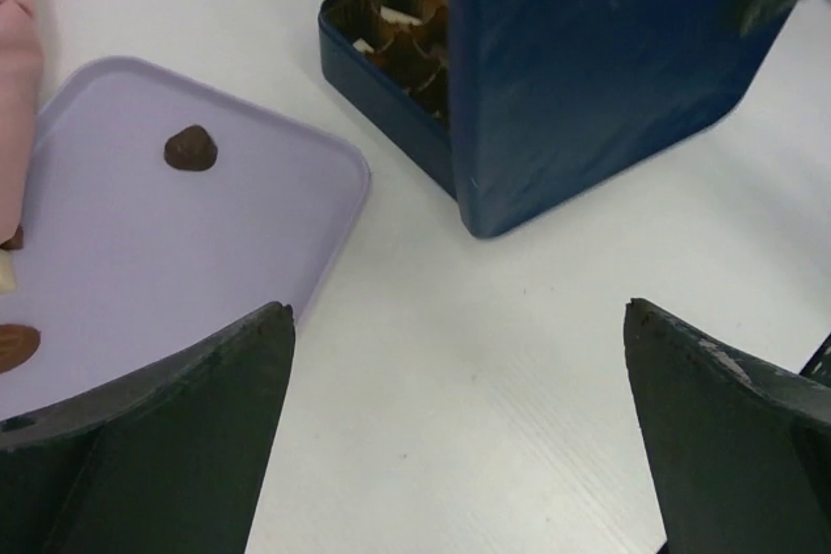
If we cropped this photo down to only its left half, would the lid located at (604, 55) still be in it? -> no
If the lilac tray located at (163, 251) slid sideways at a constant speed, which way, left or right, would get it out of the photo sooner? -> left
